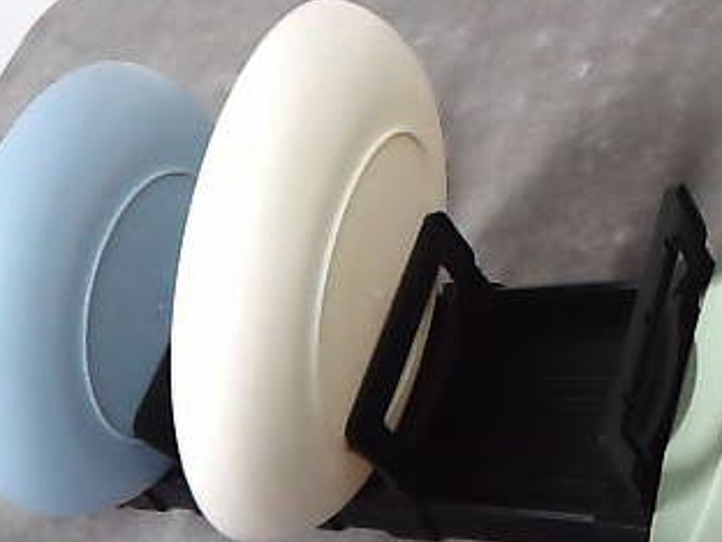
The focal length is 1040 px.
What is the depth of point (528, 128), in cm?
53.1
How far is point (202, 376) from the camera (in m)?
0.30
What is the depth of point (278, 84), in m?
0.31
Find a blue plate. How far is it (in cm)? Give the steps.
Location: (68, 253)
Edge pixels: (44, 513), (98, 64)
Apparent span = √((98 − 44)² + (513 − 64)²) = 452 px
Actual span ≈ 18.1 cm
Depth = focal length × actual span / apparent span = 1040 × 18.1 / 452 = 41.6 cm
